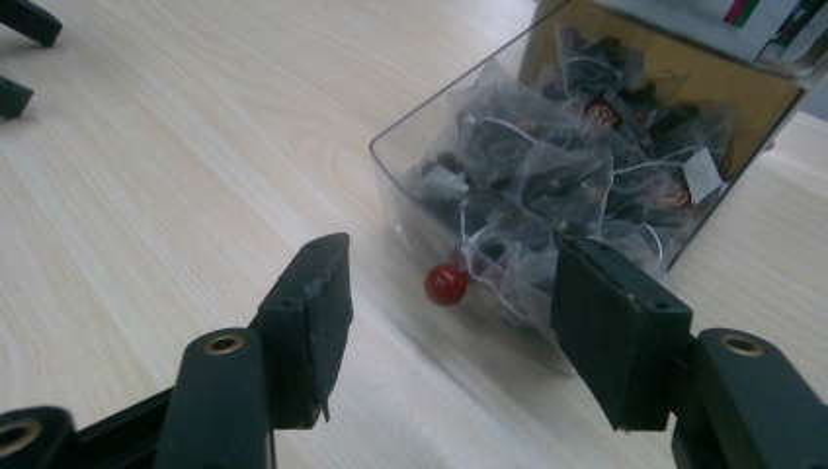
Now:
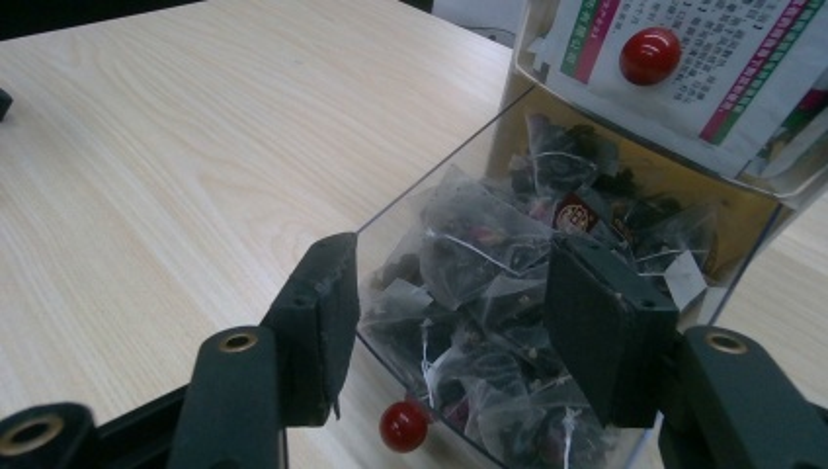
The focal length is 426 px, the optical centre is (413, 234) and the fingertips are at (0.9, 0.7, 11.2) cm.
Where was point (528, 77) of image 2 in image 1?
out of view
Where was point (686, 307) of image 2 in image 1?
[701, 203]
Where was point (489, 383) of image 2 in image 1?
[525, 246]
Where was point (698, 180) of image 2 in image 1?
[716, 86]
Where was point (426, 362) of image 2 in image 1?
[464, 237]
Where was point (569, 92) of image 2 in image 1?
out of view
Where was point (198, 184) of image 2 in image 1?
[239, 105]
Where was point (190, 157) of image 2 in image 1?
[230, 83]
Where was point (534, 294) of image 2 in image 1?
[563, 176]
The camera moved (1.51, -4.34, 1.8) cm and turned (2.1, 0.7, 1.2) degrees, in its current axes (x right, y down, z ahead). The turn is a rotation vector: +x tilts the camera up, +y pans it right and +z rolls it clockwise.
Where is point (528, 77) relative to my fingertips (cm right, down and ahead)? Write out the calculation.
Same point in image 1: out of view, so can't triangulate
Depth ≈ 18.6 cm
Right of the camera = (x - centre x) × depth / focal length = (528 - 413) × 18.6 / 426 = 5.0 cm
Down from the camera = (y - centre y) × depth / focal length = (77 - 234) × 18.6 / 426 = -6.9 cm
From the fingertips = (right, down, depth) - fingertips = (5.0, -6.9, 18.6) - (0.9, 0.7, 11.2) = (4.1, -7.6, 7.4) cm
Between the fingers? no
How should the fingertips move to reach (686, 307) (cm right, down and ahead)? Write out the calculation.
Same point in image 1: (701, 203)
Lens distortion: small
Corrected for the turn = (701, 203) rotated by (-2.1, -0.7, -1.2) degrees = (692, 213)
Shift in y = 213 - 307 = -94 px
Pixels from centre = 213 - 234 = -21 px
Depth = (focal length × move down - pixels from centre × move ahead) / shift = (426 × (-4.34) - (-21) × 1.8) / (-94) = (-1848.84 - (-37.8)) / (-94) = -1811.04 / (-94) = 19.3 cm
Right of the camera ≈ 12.5 cm
Down from the camera ≈ 3.4 cm
From the fingertips = (right, down, depth) - fingertips = (12.5, 3.4, 19.3) - (0.9, 0.7, 11.2) = (11.6, 2.7, 8.1) cm
Between the fingers? no
